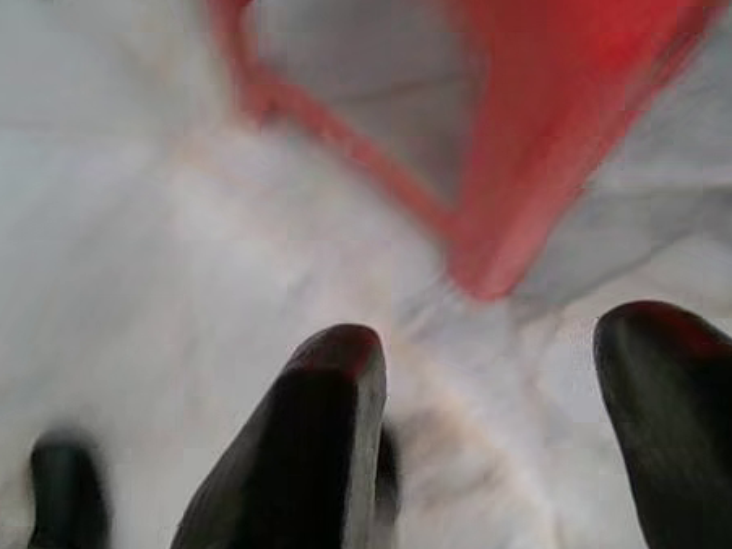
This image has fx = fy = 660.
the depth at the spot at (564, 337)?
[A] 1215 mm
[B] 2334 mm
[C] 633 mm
[C]
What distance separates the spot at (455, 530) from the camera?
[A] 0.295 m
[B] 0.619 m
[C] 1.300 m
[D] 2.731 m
[B]
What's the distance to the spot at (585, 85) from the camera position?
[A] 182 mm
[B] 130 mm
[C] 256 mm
[C]
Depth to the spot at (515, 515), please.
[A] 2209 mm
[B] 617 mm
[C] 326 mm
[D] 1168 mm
[B]
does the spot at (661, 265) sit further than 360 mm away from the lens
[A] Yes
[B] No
[A]
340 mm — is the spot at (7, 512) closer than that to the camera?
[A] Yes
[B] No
[B]
